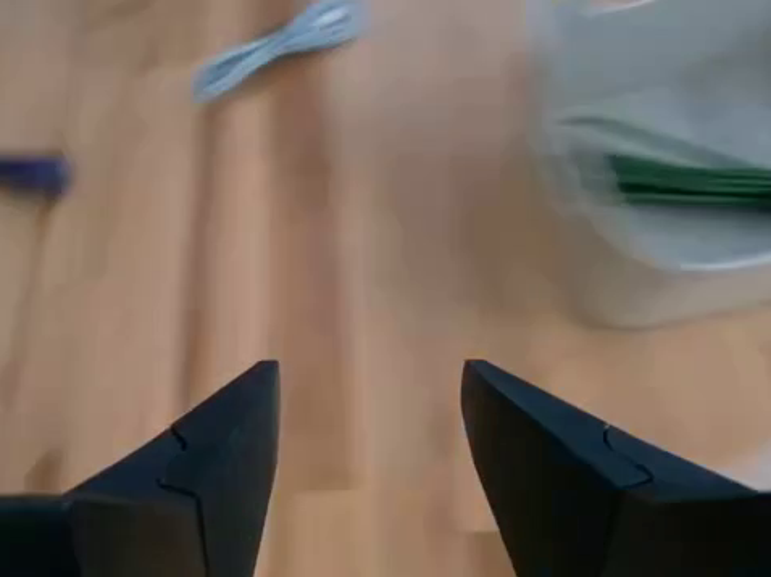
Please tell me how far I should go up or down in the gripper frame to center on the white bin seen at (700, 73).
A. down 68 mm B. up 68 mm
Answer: B
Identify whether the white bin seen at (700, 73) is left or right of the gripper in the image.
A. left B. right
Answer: B
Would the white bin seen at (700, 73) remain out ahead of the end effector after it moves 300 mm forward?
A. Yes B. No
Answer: B
